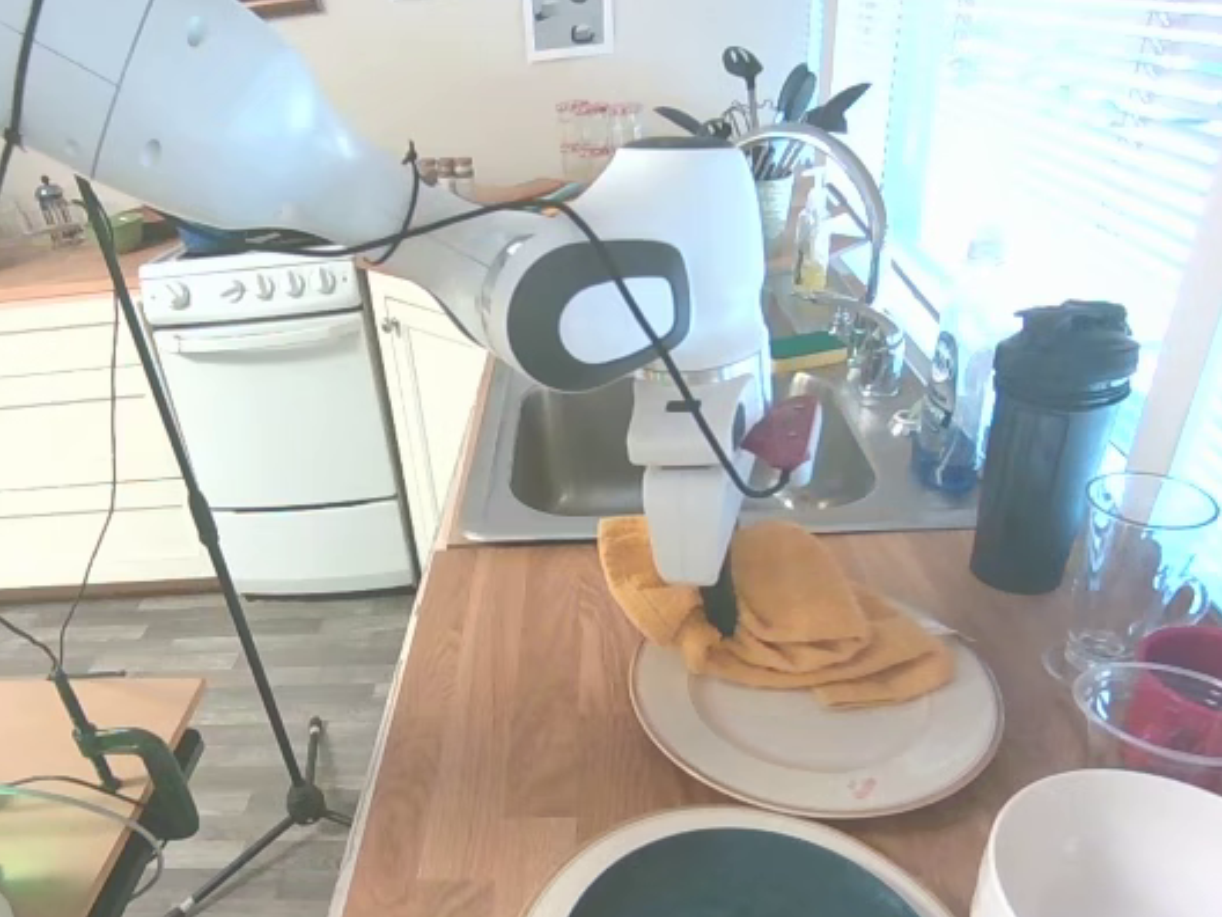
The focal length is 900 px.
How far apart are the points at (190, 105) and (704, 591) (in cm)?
45.7
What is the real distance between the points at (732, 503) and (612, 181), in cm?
22.7
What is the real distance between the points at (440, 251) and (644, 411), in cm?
16.8
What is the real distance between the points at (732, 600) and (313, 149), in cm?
41.5
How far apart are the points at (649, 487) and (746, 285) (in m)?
0.132
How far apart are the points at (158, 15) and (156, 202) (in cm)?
8.3
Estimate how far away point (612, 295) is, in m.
0.498
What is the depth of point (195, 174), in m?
0.416
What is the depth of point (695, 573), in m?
0.563
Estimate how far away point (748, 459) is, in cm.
66.8
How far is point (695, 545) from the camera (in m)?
0.554
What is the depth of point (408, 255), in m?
0.579
